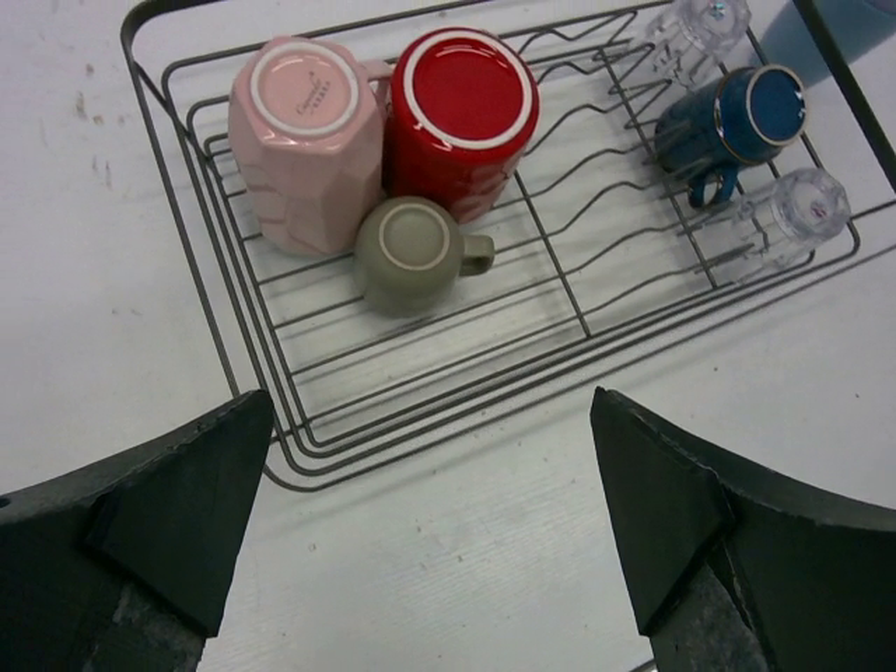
I need to know whether the red mug is narrow enough for fingers that open to 10 cm. Is it?
A) Yes
B) No

A) Yes

Is the pink cup @ (301, 139) narrow enough for a parallel gripper with a 5 cm stroke?
A) No
B) Yes

A) No

In the picture, would the pink cup @ (301, 139) be moved right or left to get to the dark blue cup @ (728, 119)?
A) left
B) right

B) right

On screen, is the pink cup @ (301, 139) positioned down or up compared with the small olive cup @ (417, 252)?
A) down
B) up

B) up

